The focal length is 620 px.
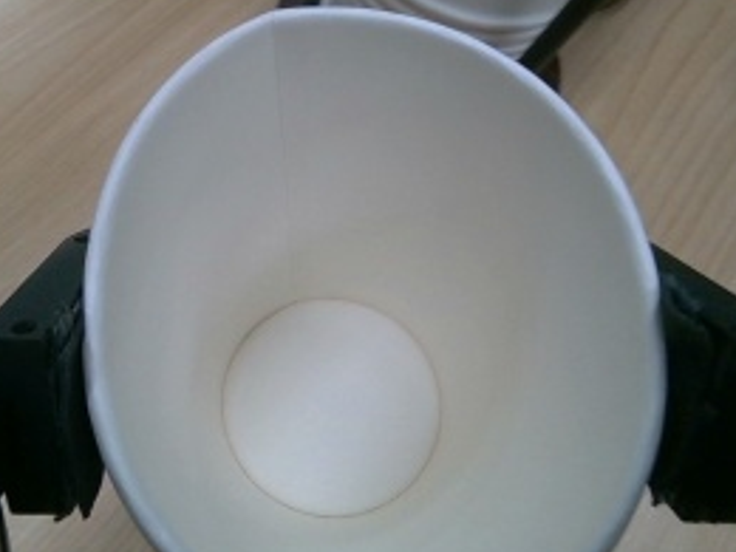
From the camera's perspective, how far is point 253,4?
0.227 m

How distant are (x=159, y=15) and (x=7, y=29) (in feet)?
0.176

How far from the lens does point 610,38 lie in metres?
0.265

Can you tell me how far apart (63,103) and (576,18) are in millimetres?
157

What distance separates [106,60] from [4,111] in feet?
0.128

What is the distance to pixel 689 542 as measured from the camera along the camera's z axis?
0.196 m

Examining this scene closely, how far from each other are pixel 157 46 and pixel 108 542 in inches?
6.38

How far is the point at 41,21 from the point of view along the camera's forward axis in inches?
7.95

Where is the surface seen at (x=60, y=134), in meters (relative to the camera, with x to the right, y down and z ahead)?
(-0.101, -0.047, 0.189)

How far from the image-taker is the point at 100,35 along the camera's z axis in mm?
206

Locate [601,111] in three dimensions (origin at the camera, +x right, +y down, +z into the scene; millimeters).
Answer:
(89, -64, 249)

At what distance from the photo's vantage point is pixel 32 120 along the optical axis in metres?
0.188

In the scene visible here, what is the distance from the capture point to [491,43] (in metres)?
0.174

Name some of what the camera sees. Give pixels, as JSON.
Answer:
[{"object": "cup", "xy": [366, 307]}]

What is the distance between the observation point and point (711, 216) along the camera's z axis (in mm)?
243
